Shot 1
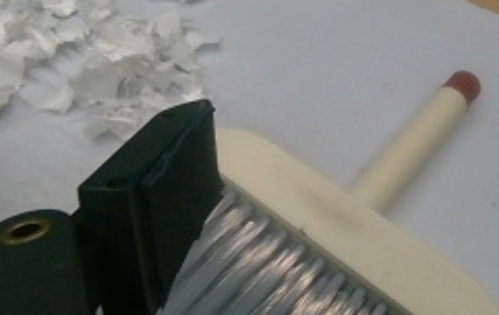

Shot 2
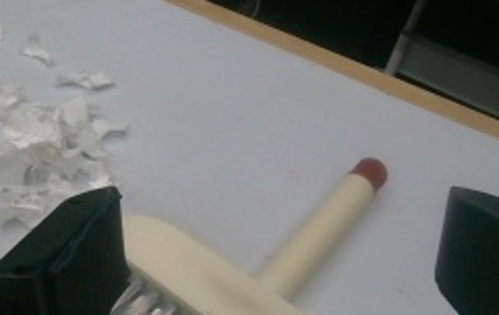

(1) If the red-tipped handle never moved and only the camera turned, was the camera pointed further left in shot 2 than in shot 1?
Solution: no
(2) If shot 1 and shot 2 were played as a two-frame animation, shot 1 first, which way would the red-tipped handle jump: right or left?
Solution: left
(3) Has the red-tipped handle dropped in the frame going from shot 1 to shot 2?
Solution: yes
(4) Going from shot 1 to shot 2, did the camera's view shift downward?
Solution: no
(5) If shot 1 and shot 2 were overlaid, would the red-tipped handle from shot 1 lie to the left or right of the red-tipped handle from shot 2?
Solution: right
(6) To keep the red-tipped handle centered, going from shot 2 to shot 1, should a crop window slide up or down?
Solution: up
